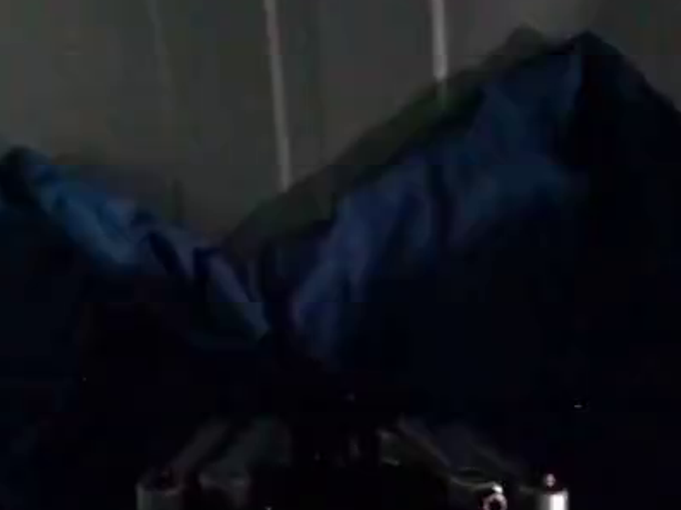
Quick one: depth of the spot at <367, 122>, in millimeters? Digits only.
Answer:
235
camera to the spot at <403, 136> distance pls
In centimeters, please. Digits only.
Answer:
23.5
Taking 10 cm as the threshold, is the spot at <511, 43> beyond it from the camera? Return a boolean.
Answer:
True
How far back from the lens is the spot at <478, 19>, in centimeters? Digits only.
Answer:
21.5
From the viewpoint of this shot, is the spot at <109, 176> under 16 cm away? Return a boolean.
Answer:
False
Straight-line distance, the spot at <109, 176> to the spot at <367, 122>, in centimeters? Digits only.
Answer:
11.9
